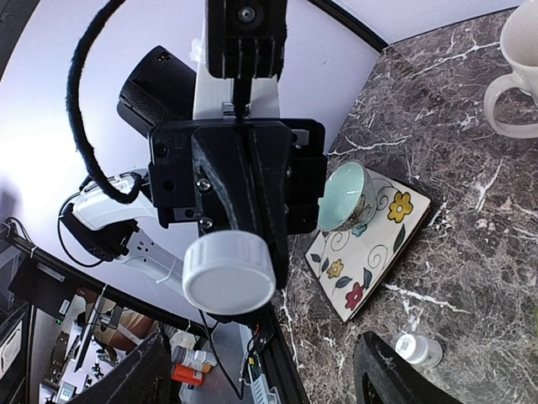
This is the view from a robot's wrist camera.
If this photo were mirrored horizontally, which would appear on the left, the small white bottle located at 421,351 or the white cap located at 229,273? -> the small white bottle
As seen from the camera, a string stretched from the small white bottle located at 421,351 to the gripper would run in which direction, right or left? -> left
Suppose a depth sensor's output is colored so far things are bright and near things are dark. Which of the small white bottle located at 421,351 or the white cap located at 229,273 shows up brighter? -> the small white bottle
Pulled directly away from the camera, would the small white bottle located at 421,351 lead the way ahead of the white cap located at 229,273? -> yes
